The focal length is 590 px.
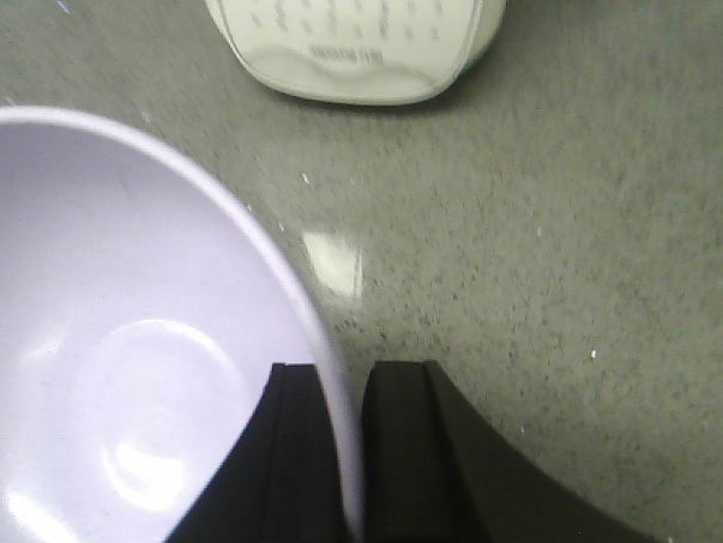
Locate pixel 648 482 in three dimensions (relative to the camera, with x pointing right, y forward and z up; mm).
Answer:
(148, 316, -109)

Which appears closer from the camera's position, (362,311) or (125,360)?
(125,360)

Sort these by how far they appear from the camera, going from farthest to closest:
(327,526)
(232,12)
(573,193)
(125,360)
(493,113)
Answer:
(493,113)
(573,193)
(232,12)
(125,360)
(327,526)

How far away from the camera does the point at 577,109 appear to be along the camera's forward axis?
45.2 cm

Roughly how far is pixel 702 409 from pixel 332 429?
0.315 m

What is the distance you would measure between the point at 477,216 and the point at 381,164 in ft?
0.253

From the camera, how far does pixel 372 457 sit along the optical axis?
0.292ft

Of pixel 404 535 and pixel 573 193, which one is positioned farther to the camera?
pixel 573 193

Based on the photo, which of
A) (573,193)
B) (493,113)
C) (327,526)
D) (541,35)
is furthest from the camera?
(541,35)

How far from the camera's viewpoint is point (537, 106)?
1.484 ft

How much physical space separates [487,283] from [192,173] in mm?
287

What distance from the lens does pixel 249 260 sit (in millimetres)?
137

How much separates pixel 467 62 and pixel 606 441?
23.2cm

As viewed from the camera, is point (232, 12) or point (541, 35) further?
point (541, 35)

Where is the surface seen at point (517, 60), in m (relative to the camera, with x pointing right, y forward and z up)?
(0.125, 0.476, 0.170)

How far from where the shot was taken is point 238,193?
0.406 metres

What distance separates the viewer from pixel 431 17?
1.101ft

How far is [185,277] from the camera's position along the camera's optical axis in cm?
14.8

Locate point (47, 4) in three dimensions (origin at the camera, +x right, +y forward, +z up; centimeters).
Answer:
(-27.0, 50.3, 23.0)

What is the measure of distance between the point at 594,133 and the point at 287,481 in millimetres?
425

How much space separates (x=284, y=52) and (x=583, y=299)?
240 millimetres

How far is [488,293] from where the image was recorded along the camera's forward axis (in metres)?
0.370

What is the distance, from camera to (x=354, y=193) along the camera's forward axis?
40.6 centimetres
